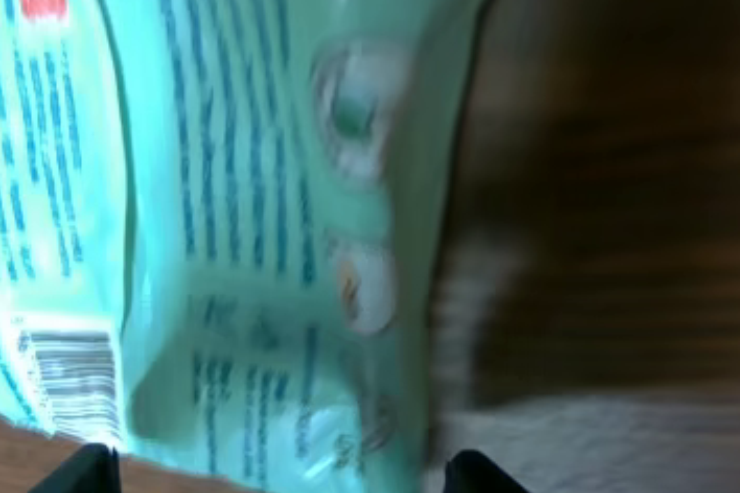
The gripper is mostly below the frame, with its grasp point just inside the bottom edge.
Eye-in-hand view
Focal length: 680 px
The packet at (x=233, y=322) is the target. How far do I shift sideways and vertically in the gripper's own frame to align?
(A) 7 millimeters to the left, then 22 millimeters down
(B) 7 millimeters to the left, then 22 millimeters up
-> B
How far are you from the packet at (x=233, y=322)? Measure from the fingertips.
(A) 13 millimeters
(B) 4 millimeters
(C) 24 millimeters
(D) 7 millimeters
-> C
